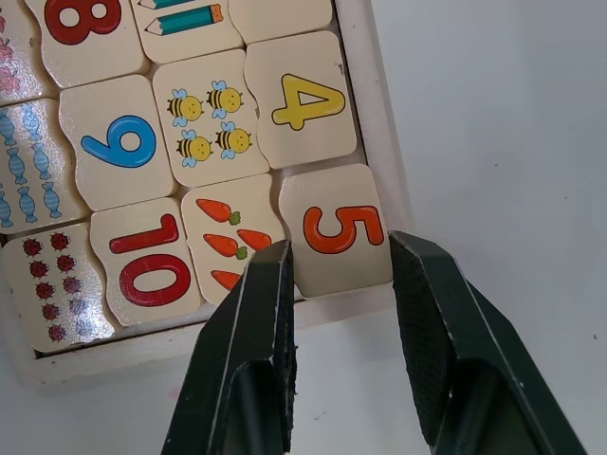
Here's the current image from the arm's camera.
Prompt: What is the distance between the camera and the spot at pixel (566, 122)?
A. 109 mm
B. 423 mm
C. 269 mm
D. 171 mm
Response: A.

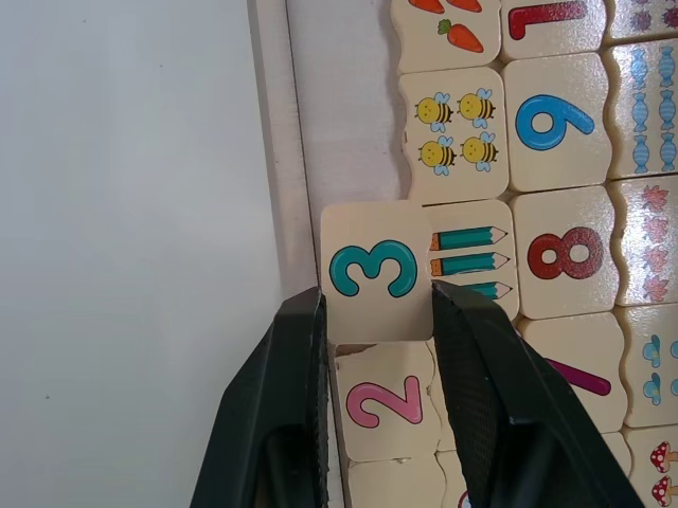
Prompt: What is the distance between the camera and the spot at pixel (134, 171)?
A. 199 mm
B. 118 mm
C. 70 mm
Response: B.

